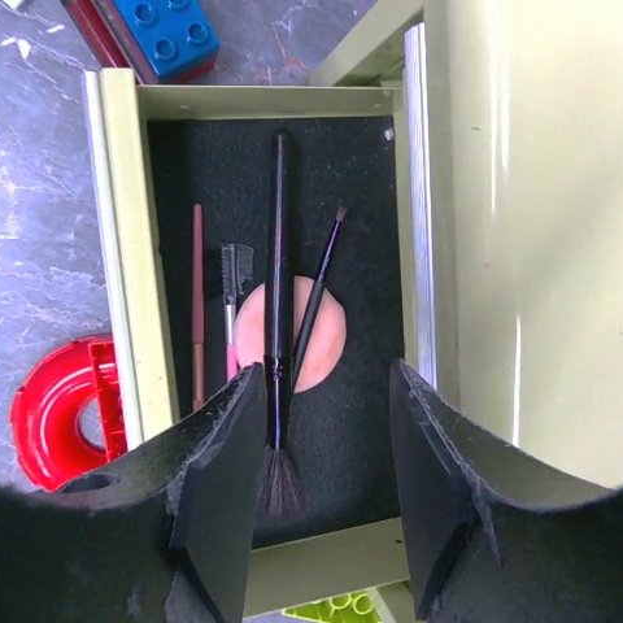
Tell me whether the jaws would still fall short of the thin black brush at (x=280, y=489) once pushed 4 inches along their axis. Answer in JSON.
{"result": false}
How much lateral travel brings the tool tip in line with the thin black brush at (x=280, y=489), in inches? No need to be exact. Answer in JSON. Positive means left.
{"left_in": 1}
